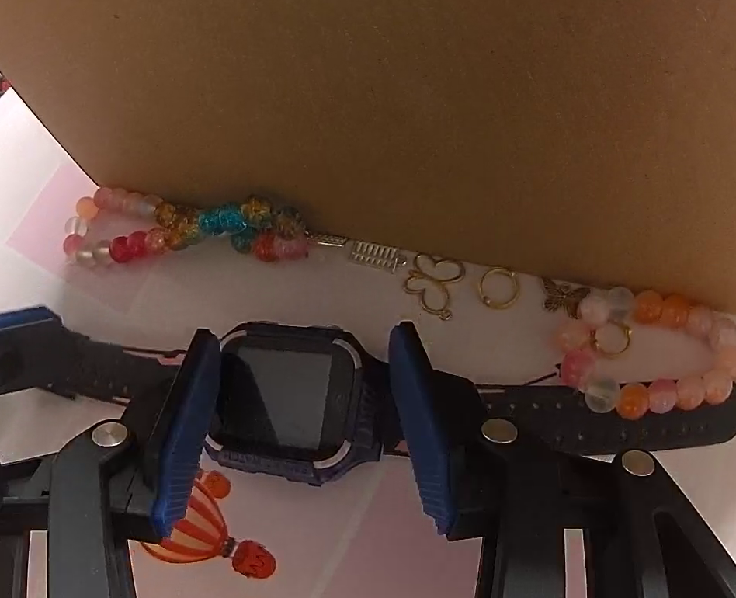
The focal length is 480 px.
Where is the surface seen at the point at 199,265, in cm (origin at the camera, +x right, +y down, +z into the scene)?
(-5.1, -1.0, 13.9)

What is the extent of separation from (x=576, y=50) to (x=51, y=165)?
0.20 m

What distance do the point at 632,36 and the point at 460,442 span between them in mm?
70

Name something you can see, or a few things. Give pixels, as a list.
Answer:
- open brown cardboard box (414,91)
- pink-and-orange bead bracelet (654,363)
- multicoloured glass-bead bracelet (181,227)

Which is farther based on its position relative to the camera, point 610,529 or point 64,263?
point 64,263

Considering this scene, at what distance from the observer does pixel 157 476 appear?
2.59 inches

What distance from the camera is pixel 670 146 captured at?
70 mm

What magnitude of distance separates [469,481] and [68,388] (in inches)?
4.74

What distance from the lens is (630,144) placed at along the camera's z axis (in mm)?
74

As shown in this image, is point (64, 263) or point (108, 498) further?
point (64, 263)

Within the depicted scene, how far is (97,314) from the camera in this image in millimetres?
134

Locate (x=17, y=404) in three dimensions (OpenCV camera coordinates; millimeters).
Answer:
(-111, 39, 121)

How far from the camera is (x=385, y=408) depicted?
0.11 meters

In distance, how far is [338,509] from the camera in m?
0.10

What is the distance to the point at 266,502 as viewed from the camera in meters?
0.11

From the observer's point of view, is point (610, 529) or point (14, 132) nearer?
point (610, 529)

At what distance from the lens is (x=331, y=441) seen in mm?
104

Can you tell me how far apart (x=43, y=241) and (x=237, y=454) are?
114 millimetres
